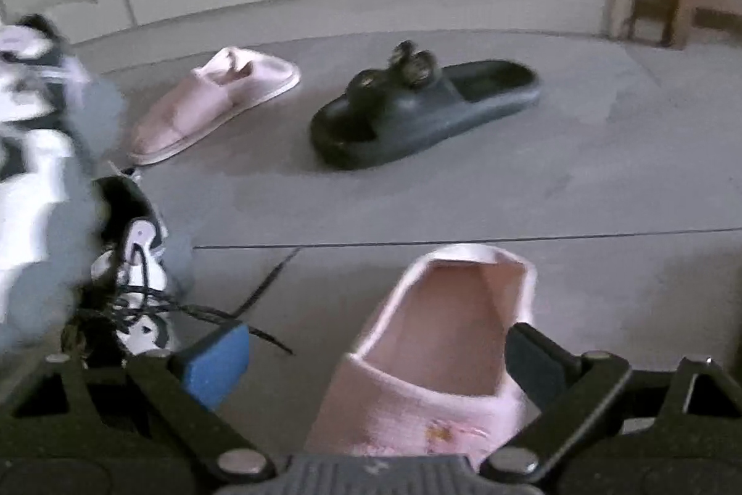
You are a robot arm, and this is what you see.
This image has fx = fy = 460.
The true width of the black slide sandal at (392,112) is 0.102 m.
The estimated distance from the pink slipper at (183,123) to the black slide sandal at (392,112) is 0.235 m.
